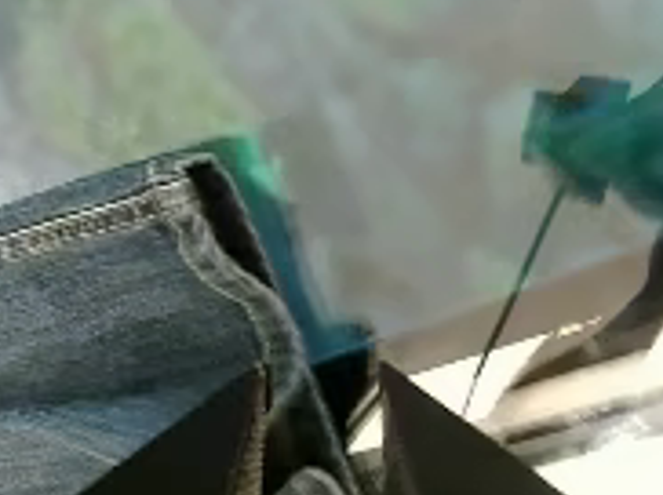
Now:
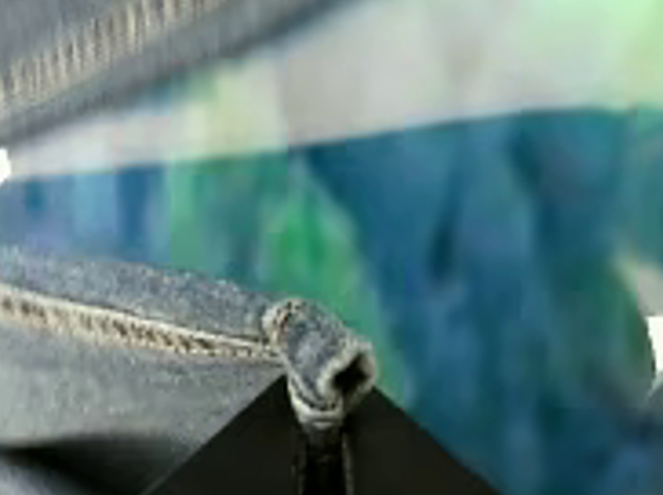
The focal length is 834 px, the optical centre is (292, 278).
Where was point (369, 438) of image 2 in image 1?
on the gripper
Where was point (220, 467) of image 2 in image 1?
on the gripper
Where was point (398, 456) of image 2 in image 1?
on the gripper
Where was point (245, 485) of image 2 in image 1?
on the gripper
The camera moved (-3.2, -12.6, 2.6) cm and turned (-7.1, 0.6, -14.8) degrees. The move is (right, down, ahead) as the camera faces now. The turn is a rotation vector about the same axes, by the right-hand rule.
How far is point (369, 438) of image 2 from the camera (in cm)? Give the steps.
Match in image 1: it moves with the camera, so can't triangulate
Estimated depth ≈ 12.8 cm
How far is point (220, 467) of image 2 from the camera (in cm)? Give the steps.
Match in image 1: it moves with the camera, so can't triangulate
Estimated depth ≈ 11.8 cm
